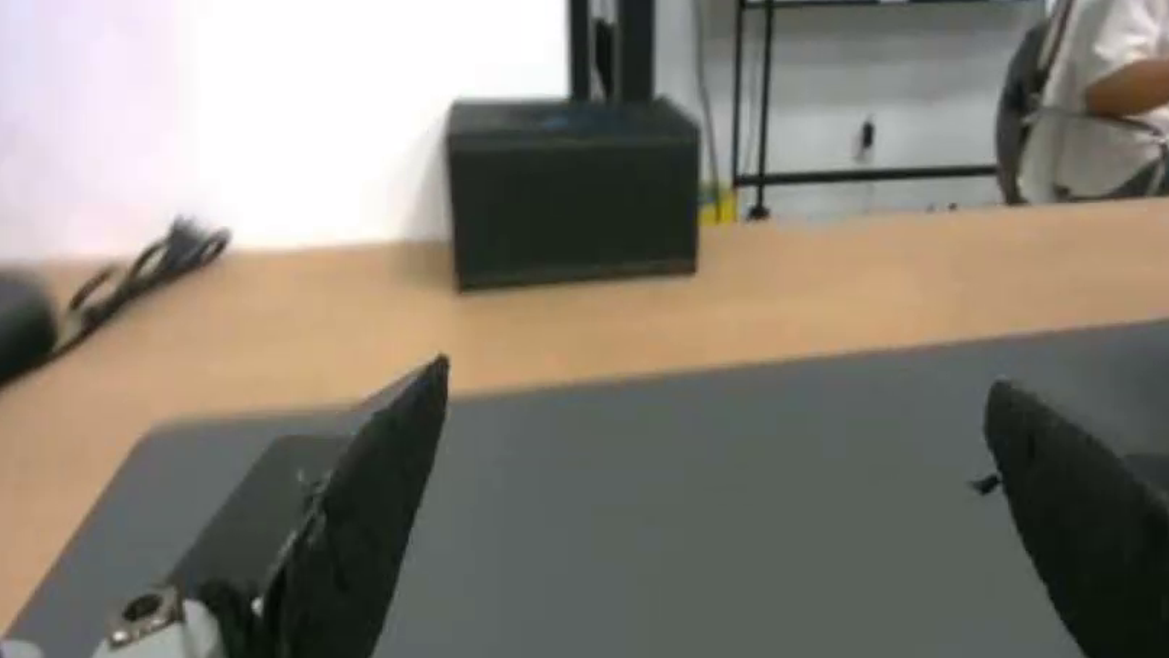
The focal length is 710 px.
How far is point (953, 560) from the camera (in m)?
0.321
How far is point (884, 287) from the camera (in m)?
0.580
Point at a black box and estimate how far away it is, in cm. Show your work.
Location: (571, 192)
Edge pixels: (452, 195), (697, 193)
Size in the image = sqrt((697 - 452)**2 + (195 - 193)**2) = 245 px
Actual size ~ 19.6 cm
Distance = focal length * actual size / size in the image = 710 * 19.6 / 245 = 56.8 cm
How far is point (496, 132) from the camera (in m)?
0.541
